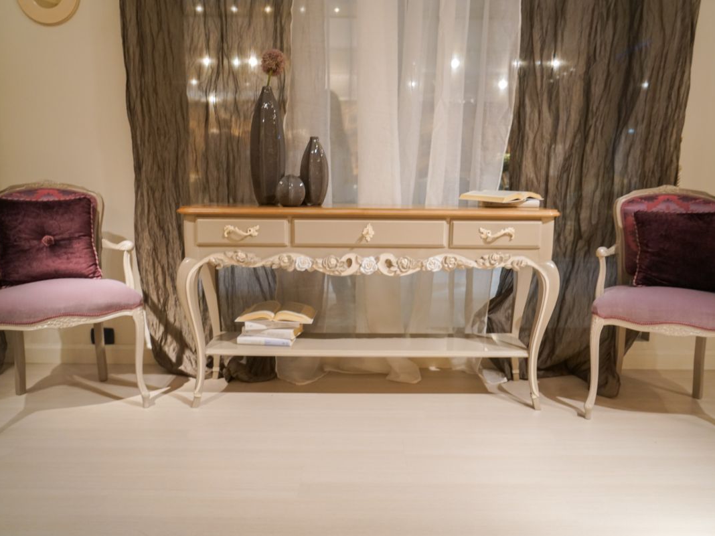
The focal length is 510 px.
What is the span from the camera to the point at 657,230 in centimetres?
215

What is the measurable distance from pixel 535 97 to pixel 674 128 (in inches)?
25.5

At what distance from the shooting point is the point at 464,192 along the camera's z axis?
2.55 metres

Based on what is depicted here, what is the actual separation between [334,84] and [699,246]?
1.74 m

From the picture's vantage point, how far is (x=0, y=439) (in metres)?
1.93

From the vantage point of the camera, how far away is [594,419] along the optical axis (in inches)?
83.6

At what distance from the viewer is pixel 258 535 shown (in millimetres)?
1419

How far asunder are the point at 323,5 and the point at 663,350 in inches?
96.4

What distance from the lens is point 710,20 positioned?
243 cm

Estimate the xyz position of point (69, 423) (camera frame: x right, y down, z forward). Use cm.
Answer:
(-116, 63, 208)

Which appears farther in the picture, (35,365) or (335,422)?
(35,365)

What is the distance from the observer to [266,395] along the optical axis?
2.37 meters

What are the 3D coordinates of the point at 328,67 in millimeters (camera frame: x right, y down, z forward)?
(-137, -942, 2404)

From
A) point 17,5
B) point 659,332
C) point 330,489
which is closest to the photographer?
point 330,489

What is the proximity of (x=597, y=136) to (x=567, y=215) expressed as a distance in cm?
39

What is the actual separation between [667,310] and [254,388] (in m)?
1.80

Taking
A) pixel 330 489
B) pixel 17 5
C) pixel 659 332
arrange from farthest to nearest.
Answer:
pixel 17 5 → pixel 659 332 → pixel 330 489

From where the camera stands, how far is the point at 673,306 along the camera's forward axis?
1.92 metres

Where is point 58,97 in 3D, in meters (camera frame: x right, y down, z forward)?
(-1.47, -0.84, 2.53)

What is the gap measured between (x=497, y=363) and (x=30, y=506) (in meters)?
2.06

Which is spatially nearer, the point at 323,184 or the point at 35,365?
the point at 323,184

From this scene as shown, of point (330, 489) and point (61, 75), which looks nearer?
point (330, 489)

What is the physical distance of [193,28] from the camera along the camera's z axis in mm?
2339
